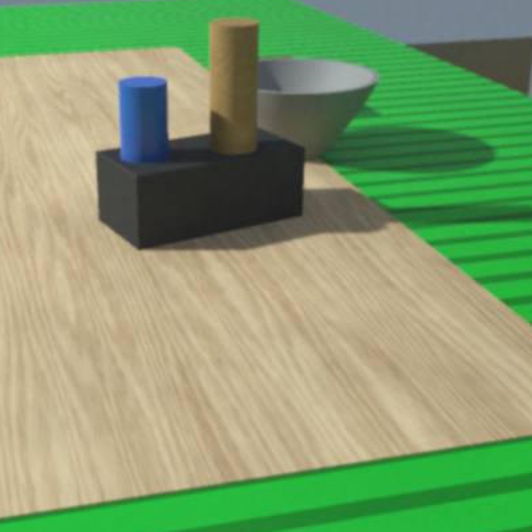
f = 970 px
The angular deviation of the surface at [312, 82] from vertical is 30 degrees.
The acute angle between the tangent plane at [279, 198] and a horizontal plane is 90 degrees.
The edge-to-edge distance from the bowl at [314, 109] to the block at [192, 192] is 0.030 m.
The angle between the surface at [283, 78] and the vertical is 29 degrees.
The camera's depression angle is 23 degrees.
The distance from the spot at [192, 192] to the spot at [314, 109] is 0.115 m.
